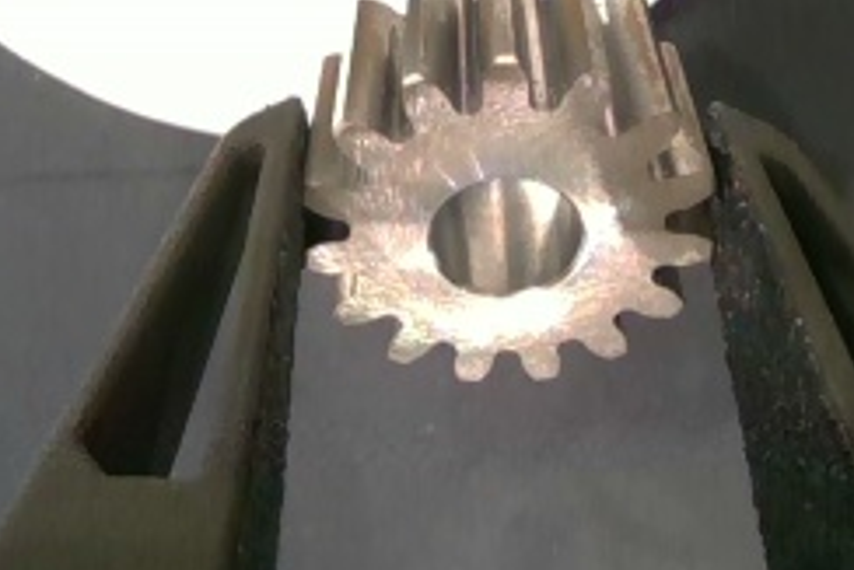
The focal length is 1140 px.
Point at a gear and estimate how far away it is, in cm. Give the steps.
Position in the image: (512, 155)
Opposite edges: (309, 162), (708, 162)
Apparent size = 708 - 309 = 399 px
True size ≈ 3.8 cm
Depth = focal length × true size / apparent size = 1140 × 3.8 / 399 = 10.9 cm
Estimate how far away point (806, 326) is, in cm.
9.0
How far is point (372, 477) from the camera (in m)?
0.22
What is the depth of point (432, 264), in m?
0.11
